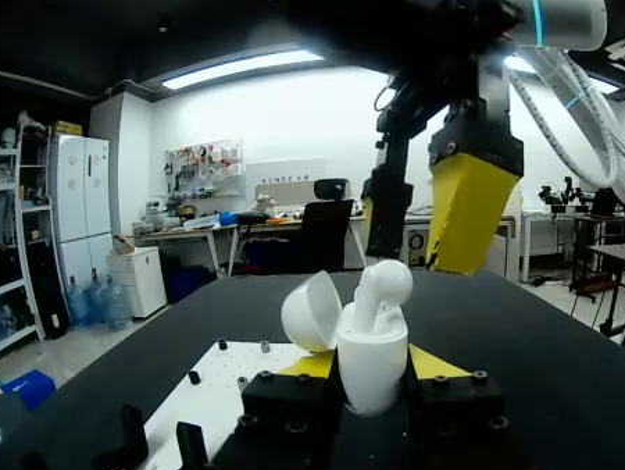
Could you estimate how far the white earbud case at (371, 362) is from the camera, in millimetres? 96 millimetres
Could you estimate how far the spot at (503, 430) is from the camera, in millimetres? 55 millimetres
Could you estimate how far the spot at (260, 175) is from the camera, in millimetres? 3239 millimetres
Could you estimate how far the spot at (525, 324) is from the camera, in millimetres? 312 millimetres
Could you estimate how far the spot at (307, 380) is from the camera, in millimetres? 91 millimetres
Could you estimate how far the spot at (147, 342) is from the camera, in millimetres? 382 millimetres
